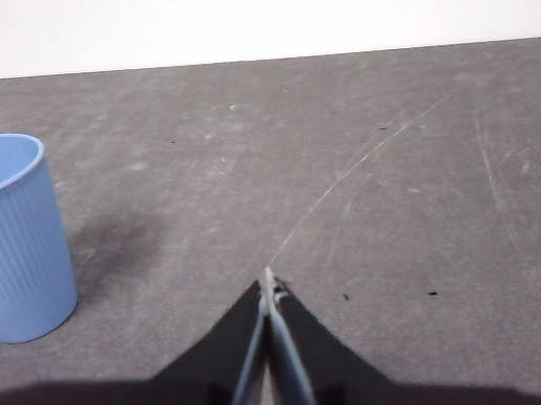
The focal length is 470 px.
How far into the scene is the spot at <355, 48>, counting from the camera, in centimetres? Estimated at 69.3 centimetres.
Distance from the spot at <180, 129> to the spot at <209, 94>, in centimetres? That's roughly 10.6 centimetres.
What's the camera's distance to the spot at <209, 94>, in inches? Roughly 24.0 inches.
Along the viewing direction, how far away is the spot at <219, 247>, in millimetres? 342 millimetres.
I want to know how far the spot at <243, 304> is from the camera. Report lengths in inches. 4.4 inches from the camera.
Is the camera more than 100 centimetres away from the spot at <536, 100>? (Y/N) N
